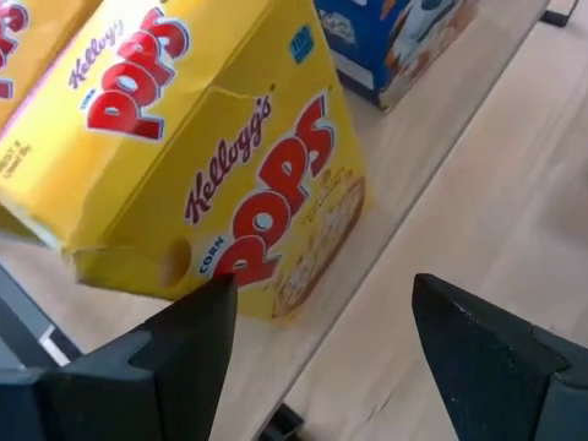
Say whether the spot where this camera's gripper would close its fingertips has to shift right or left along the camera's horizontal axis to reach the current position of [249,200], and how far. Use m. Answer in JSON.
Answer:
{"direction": "left", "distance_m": 0.021}

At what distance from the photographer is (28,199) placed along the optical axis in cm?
6.4

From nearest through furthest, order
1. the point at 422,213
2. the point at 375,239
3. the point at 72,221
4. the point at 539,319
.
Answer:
the point at 72,221
the point at 375,239
the point at 539,319
the point at 422,213

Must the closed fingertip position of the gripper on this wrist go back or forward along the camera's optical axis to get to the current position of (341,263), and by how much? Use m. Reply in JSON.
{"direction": "forward", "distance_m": 0.069}

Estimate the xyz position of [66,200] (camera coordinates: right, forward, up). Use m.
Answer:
(-0.036, 0.063, 0.003)

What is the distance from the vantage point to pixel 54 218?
0.063 meters

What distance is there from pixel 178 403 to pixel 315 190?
76mm

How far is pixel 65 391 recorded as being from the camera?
0.039m

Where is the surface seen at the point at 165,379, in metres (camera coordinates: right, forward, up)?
(-0.020, 0.061, -0.025)

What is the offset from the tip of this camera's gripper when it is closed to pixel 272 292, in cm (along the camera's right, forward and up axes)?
(-1.8, 3.0, -0.5)

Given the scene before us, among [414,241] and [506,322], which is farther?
[414,241]

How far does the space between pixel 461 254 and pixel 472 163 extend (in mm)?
77

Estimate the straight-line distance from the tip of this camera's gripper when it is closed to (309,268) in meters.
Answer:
0.052

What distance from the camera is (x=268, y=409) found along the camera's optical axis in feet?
0.560

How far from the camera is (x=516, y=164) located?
12.38 inches

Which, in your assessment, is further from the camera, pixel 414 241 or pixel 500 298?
pixel 414 241

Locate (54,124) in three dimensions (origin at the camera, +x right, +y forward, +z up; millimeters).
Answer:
(-41, 67, 16)

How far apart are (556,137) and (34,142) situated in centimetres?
35.6

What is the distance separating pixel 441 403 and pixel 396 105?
0.214 m

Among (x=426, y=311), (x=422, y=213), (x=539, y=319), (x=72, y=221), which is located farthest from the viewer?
(x=422, y=213)

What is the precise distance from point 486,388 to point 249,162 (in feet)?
0.213

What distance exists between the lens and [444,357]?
88 mm

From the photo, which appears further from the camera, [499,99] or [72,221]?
[499,99]

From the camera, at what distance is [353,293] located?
7.07 inches

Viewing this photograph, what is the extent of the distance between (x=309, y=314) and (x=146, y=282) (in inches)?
4.25

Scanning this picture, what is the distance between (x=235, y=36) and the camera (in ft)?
0.224

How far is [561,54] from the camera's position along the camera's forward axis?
0.330 m
